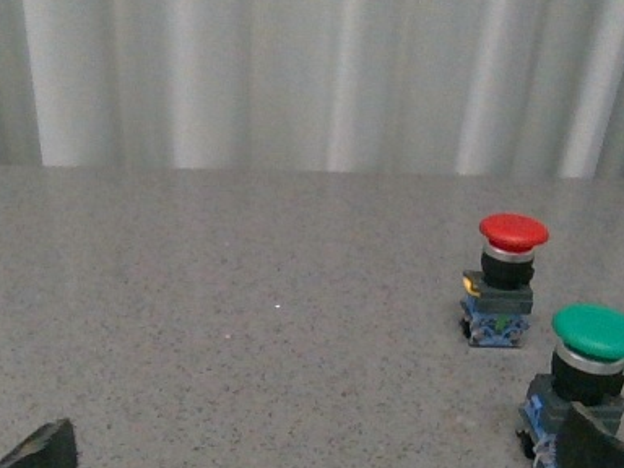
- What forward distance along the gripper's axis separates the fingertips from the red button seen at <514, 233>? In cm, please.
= 25.5
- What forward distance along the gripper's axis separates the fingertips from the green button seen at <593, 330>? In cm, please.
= 15.0
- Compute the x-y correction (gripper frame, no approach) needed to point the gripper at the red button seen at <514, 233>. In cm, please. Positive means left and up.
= -14.3, -8.0
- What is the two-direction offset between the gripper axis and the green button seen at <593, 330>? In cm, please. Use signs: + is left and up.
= -13.8, -7.7
